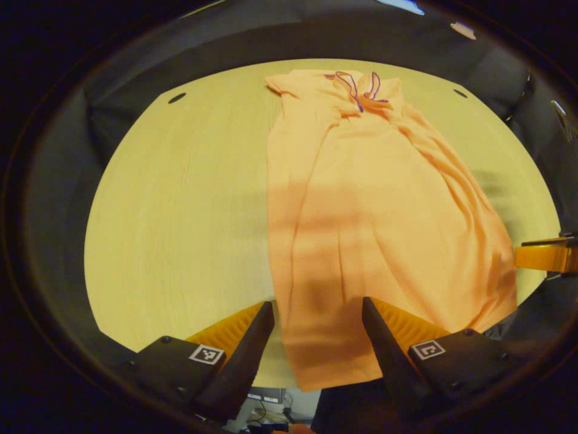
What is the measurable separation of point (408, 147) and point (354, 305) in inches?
6.96

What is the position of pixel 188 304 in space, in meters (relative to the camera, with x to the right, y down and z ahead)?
(-0.109, 0.101, 0.162)

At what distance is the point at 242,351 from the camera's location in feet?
0.221

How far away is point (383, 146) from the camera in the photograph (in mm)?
164

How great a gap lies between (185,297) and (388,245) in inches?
8.00

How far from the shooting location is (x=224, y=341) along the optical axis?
0.076 m

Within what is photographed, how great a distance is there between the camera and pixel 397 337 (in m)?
0.068

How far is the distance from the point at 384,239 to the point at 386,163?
8.1cm

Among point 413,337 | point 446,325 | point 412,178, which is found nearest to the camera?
point 413,337

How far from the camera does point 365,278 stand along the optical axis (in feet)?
0.420

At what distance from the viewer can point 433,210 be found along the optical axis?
0.132 meters

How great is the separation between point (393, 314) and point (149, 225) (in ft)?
0.920

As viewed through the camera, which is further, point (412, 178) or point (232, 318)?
point (412, 178)

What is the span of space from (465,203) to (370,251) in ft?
0.360

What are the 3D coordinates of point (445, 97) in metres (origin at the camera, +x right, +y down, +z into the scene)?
(0.258, -0.243, 0.183)

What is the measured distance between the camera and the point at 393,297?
0.388ft

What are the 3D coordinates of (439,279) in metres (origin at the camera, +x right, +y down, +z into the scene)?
(0.119, 0.058, 0.112)

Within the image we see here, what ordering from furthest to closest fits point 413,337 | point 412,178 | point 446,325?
point 412,178
point 446,325
point 413,337

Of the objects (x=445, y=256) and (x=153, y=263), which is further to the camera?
(x=153, y=263)

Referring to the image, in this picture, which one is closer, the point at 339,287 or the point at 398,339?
the point at 398,339

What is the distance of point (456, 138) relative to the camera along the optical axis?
0.153 m

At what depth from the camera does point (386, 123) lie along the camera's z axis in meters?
0.174

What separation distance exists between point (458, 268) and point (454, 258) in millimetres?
11
